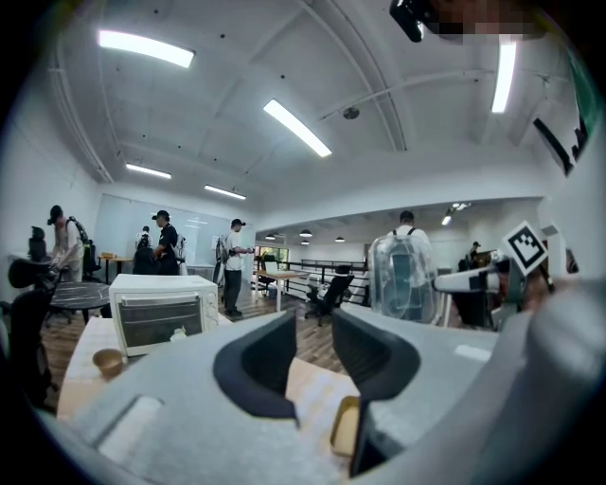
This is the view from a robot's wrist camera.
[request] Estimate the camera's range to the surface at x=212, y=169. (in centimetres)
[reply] 356.8 cm
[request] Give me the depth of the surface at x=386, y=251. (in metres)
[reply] 0.248 m
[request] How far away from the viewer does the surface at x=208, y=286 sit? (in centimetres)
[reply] 51.7 cm
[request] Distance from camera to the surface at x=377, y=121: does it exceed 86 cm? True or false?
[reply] true
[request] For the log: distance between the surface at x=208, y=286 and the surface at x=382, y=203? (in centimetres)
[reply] 290.7 cm
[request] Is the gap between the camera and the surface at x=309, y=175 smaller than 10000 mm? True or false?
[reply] true
